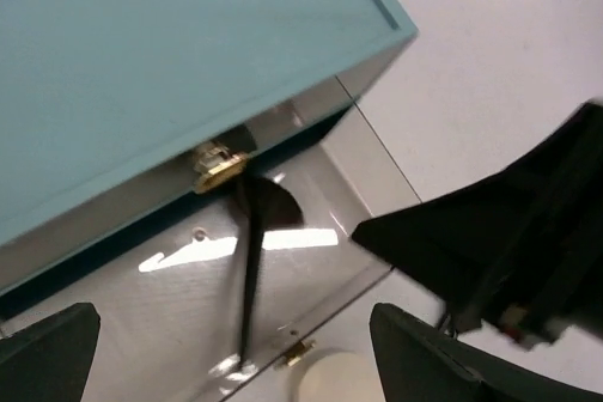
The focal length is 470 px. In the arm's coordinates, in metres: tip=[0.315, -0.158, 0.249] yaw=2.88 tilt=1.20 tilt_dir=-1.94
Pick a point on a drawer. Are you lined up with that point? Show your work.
Drawer: pixel (172, 316)
Where the gripper would land if it went straight down: (172, 368)
Offset right in the image ≈ -0.001 m
Offset up in the image ≈ 0.041 m
Image right, in the arm's axes = (cos(yaw), sin(yaw)) = (cos(2.88), sin(2.88)) = (-0.966, 0.259)
Image up, in the arm's axes = (-sin(yaw), cos(yaw)) = (-0.259, -0.966)
Move = offset right × image right + offset up × image up = -0.001 × (-0.966, 0.259) + 0.041 × (-0.259, -0.966) = (-0.010, -0.040) m
New position = tip + move = (0.315, -0.158) + (-0.010, -0.040) = (0.305, -0.198) m
Length of the move = √((-0.010)² + (-0.040)²) = 0.041 m
Lined up (within 0.02 m)? 0.041 ≥ 0.02, so no
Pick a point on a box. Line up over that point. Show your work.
Box: pixel (111, 77)
Where the gripper would land if it went straight down: (172, 368)
Offset right in the image ≈ -0.053 m
Offset up in the image ≈ 0.138 m
Image right, in the arm's axes = (cos(yaw), sin(yaw)) = (cos(2.88), sin(2.88)) = (-0.966, 0.259)
Image up, in the arm's axes = (-sin(yaw), cos(yaw)) = (-0.259, -0.966)
Move = offset right × image right + offset up × image up = -0.053 × (-0.966, 0.259) + 0.138 × (-0.259, -0.966) = (0.015, -0.147) m
New position = tip + move = (0.315, -0.158) + (0.015, -0.147) = (0.330, -0.305) m
Length of the move = √(0.015² + (-0.147)²) = 0.148 m
Lined up before moving (within 0.02 m)? 0.148 ≥ 0.02, so no
